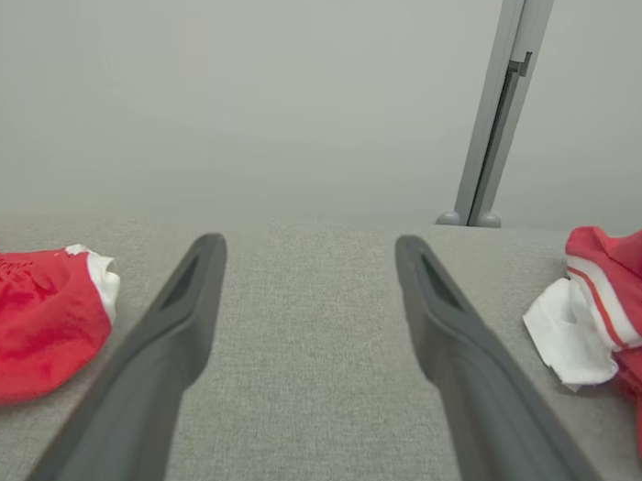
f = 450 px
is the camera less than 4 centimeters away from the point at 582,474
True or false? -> False
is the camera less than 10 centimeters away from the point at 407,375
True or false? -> False
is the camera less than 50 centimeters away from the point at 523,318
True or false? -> True
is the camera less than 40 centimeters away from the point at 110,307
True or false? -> True
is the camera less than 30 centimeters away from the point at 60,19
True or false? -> False
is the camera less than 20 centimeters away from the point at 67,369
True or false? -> False
